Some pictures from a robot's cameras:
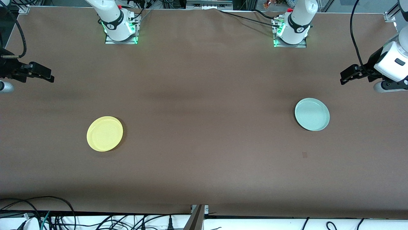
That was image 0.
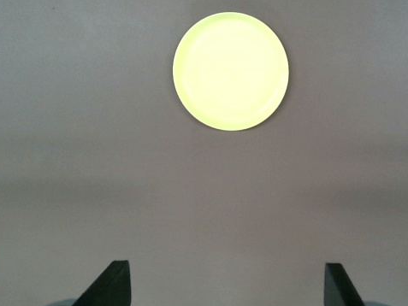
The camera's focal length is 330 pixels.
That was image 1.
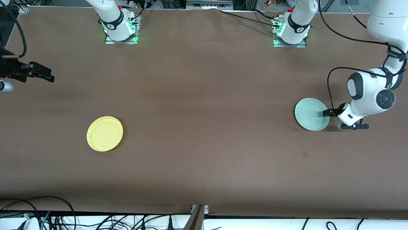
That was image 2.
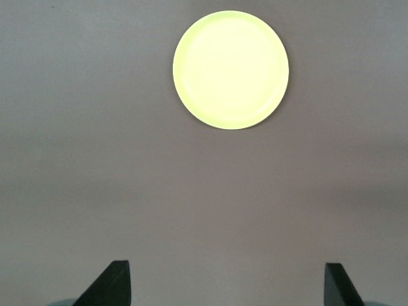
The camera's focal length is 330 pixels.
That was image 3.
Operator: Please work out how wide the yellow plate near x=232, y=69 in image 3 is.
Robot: around 186 millimeters
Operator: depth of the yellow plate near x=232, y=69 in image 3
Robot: around 540 millimeters
